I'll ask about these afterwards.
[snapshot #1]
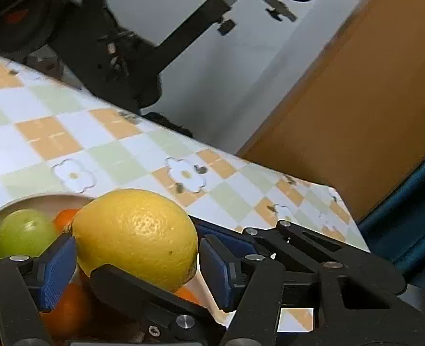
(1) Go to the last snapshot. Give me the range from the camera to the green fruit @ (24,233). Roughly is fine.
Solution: The camera is separated from the green fruit @ (24,233) by 192 mm.
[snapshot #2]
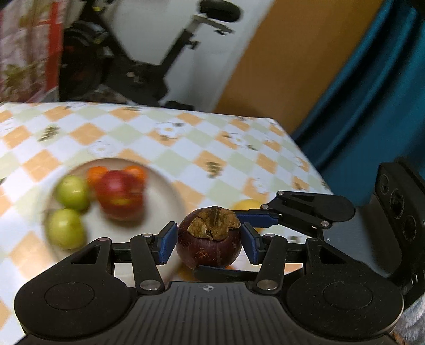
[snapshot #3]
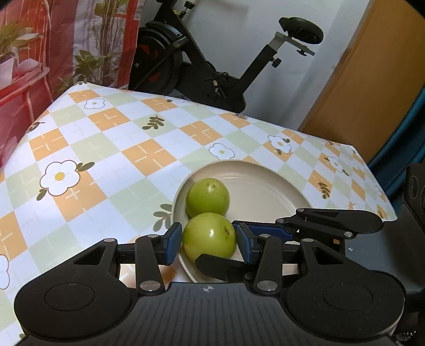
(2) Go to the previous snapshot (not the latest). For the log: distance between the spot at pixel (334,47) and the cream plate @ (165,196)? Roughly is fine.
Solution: The direct distance between the spot at pixel (334,47) and the cream plate @ (165,196) works out to 669 mm.
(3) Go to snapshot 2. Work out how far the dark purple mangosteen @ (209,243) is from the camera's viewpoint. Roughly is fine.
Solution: The camera sees the dark purple mangosteen @ (209,243) at a depth of 135 mm.
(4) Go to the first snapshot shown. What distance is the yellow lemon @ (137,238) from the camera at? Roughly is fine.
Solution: The picture puts the yellow lemon @ (137,238) at a depth of 145 mm.
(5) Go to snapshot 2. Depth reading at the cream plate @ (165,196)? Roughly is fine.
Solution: The cream plate @ (165,196) is at a depth of 282 mm.
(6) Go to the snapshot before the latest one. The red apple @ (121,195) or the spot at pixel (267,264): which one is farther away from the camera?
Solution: Of the two, the red apple @ (121,195) and the spot at pixel (267,264), the farther is the red apple @ (121,195).
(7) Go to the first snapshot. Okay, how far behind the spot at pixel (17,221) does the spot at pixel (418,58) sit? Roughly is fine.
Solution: The depth gap between the spot at pixel (17,221) and the farther spot at pixel (418,58) is 393 mm.
